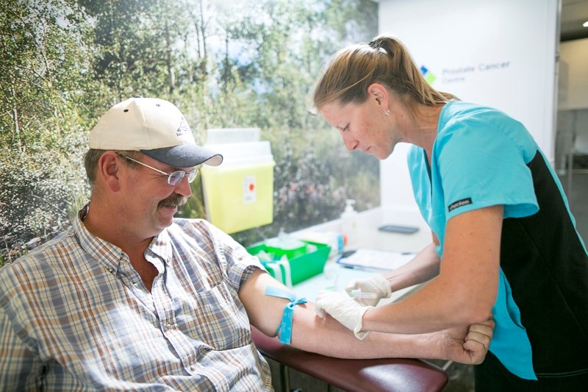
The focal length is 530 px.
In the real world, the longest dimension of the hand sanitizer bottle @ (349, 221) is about fifteen centimetres.
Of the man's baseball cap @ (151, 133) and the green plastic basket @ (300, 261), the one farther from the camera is the green plastic basket.
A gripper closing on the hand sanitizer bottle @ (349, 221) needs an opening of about six centimetres.
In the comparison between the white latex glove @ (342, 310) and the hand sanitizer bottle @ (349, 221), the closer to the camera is the white latex glove.
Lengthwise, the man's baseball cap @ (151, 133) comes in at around twenty-five centimetres.
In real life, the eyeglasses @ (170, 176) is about sixteen centimetres long.
